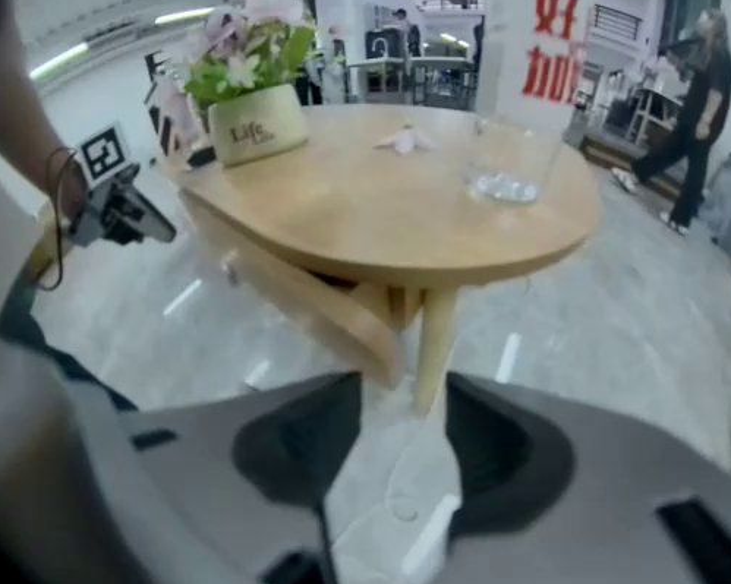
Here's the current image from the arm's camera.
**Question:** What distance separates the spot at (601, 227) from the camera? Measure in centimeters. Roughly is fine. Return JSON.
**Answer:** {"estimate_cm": 70}

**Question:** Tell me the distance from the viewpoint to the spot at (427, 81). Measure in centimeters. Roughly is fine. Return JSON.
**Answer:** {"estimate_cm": 203}

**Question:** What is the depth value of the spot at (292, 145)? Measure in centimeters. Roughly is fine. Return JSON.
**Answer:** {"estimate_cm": 25}

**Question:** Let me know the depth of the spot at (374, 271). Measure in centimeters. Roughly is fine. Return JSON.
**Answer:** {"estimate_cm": 11}

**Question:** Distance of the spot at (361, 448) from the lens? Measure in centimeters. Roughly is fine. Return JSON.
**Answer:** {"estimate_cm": 43}

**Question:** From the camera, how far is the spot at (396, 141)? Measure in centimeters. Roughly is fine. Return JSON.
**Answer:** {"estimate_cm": 20}

